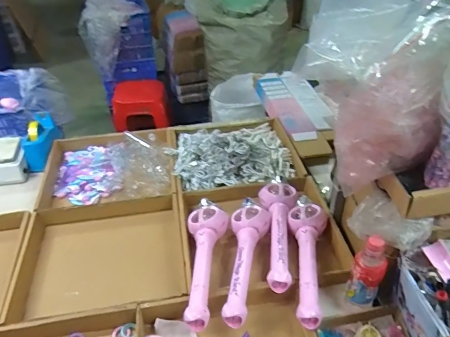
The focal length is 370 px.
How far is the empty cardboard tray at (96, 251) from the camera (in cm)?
93.7
